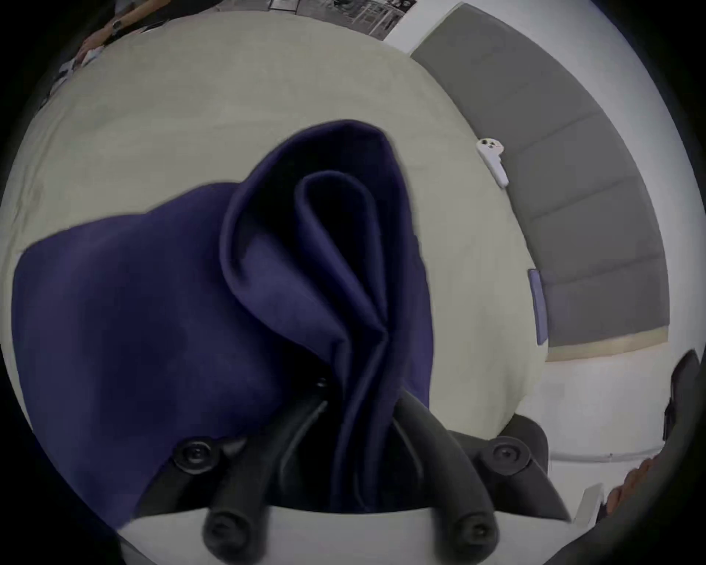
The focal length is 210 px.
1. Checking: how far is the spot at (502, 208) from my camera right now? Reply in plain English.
The spot at (502, 208) has a depth from the camera of 32.3 centimetres.
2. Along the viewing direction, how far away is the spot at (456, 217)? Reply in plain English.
From where the picture was taken, the spot at (456, 217) is about 22.1 centimetres away.
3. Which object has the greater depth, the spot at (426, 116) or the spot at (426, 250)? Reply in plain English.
Between the spot at (426, 116) and the spot at (426, 250), the greater distance from the camera belongs to the spot at (426, 116).
